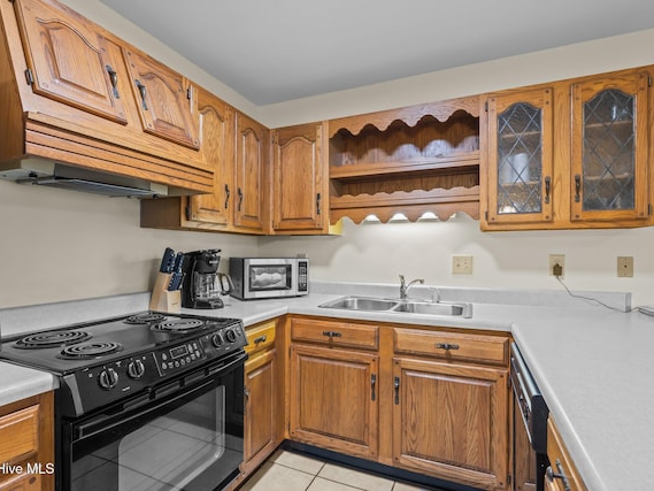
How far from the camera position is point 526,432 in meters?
1.28

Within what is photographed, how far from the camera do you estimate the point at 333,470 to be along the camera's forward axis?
203 centimetres

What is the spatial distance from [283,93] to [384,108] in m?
0.77

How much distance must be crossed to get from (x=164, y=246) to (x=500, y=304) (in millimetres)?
2059

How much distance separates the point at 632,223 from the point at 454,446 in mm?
1395

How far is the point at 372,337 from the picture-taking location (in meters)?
1.98

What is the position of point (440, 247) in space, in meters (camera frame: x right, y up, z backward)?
(0.76, -0.02, -2.50)

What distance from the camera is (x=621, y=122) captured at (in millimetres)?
1875

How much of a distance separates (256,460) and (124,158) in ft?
5.27

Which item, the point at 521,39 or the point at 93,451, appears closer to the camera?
the point at 93,451

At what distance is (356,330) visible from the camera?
2.01 metres

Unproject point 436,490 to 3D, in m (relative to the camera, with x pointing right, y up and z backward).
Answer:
(0.55, -1.24, -1.89)

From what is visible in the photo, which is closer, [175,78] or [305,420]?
[175,78]

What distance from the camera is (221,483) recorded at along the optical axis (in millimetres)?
1586

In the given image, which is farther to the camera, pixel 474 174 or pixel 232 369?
pixel 474 174

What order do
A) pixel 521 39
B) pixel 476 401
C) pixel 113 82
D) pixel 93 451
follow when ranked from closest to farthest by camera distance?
pixel 93 451, pixel 113 82, pixel 476 401, pixel 521 39

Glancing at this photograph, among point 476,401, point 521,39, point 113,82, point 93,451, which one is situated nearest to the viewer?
point 93,451

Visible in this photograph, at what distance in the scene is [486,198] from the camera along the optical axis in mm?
2099

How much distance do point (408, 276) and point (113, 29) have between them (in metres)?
2.22

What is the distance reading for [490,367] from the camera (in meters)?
1.77

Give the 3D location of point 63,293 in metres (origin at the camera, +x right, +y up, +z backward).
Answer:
(-1.19, -0.22, -1.65)

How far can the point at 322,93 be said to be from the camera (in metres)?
2.81

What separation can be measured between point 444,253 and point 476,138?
758 mm
